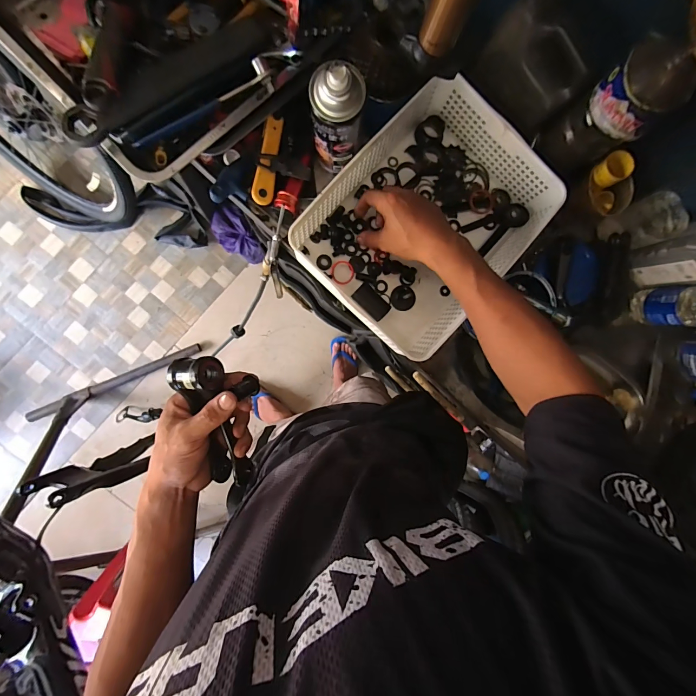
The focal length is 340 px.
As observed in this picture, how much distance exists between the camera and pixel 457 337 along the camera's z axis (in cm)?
55.6

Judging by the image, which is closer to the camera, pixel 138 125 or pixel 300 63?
pixel 138 125

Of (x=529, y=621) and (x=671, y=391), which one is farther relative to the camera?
(x=671, y=391)

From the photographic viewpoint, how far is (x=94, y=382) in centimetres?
129.4

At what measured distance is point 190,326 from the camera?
133.5 cm

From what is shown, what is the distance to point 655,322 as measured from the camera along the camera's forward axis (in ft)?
1.87

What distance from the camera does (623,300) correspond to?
578 millimetres

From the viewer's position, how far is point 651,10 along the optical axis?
338 mm

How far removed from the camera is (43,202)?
1232 millimetres

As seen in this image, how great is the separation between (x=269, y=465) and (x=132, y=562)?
0.652ft

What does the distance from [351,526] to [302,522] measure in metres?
0.05

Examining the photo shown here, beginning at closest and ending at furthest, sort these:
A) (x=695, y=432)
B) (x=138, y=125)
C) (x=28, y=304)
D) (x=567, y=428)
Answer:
(x=567, y=428) < (x=138, y=125) < (x=695, y=432) < (x=28, y=304)

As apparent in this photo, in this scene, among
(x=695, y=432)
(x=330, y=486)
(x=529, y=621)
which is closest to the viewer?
(x=529, y=621)

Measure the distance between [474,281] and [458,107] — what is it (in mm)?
286

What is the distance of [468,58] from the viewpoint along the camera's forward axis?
0.46 metres

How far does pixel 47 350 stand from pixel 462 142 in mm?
1544

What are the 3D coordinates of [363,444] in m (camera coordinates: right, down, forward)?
(0.021, 0.131, 0.457)

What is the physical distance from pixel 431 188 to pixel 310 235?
0.20 metres

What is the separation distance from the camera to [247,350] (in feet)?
4.47

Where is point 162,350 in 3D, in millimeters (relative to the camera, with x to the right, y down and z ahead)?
(-732, 10, 1331)

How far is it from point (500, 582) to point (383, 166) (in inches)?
20.67

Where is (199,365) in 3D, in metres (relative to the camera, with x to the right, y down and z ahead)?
(-0.141, 0.016, 0.322)

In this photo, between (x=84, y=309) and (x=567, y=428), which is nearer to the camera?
(x=567, y=428)
